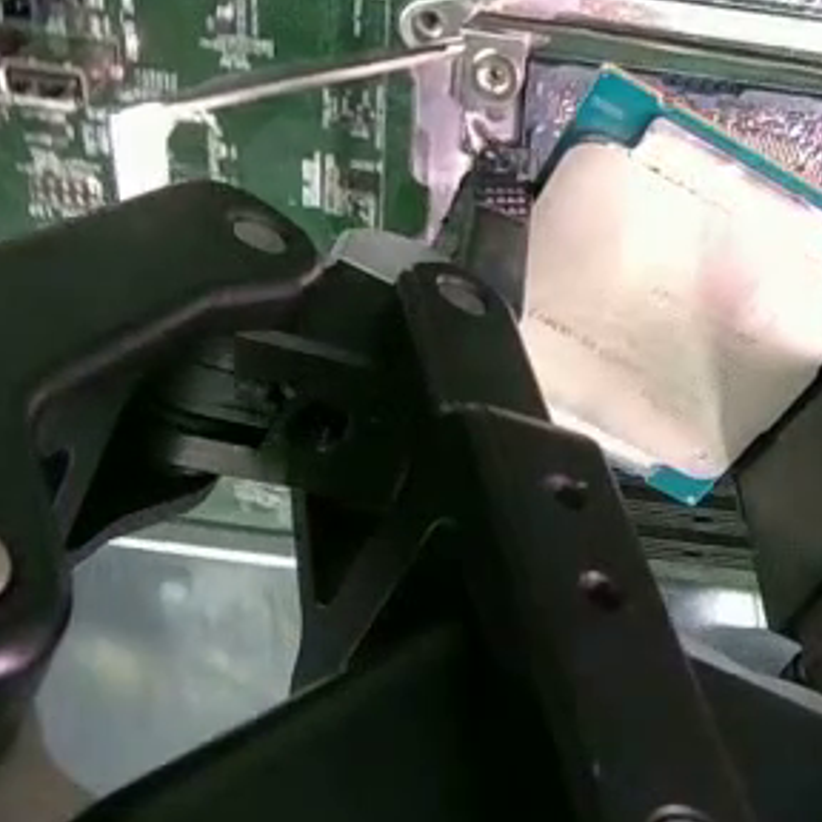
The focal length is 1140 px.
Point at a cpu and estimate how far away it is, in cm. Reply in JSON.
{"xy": [697, 286], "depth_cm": 14.2}
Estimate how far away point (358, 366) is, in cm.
10.3
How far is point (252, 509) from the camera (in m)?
0.253
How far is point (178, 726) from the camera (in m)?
0.214
